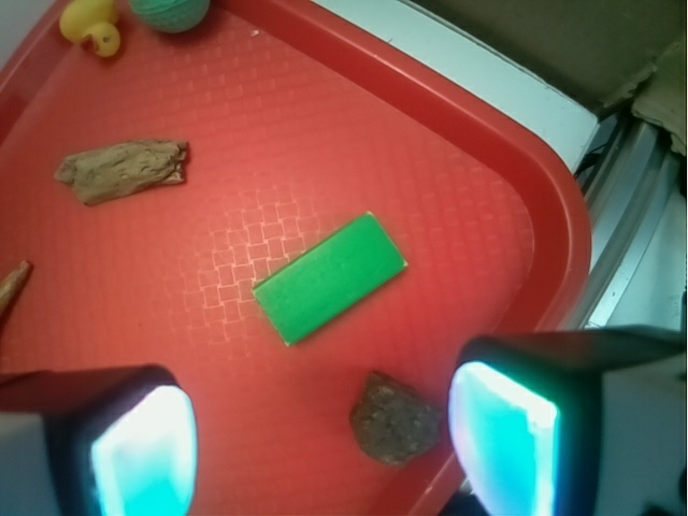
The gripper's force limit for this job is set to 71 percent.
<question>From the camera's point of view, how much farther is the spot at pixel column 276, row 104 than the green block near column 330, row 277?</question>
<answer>The spot at pixel column 276, row 104 is farther by 2.2 cm.</answer>
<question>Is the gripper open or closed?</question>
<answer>It is open.</answer>
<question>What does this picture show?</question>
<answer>A gripper is above a red tray holding a few small objects, including a green block, a rock and a piece of wood.</answer>
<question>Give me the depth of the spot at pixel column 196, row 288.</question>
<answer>Somewhere near 16.1 cm.</answer>
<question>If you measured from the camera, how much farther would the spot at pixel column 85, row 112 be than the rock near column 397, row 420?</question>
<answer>The gap is 4.5 cm.</answer>
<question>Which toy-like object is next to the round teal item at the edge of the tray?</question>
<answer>A yellow rubber duck is next to it.</answer>
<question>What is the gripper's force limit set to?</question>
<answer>71 percent</answer>
